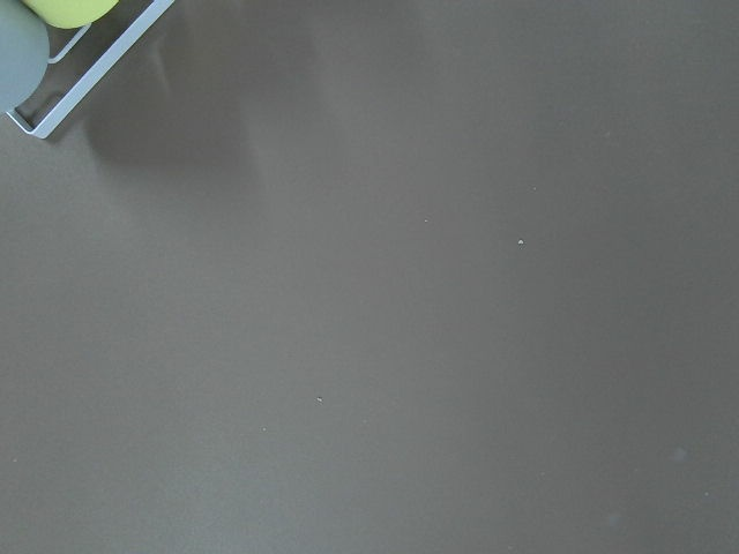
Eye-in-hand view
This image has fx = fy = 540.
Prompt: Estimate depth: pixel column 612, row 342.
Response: It's roughly 377mm from the lens.

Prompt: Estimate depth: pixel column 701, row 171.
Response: It's roughly 371mm from the lens.

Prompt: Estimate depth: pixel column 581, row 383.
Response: It's roughly 378mm from the lens.

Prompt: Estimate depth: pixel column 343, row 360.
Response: It's roughly 386mm from the lens.

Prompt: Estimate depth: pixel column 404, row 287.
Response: It's roughly 383mm from the lens.

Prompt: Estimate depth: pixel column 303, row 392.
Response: It's roughly 388mm from the lens.

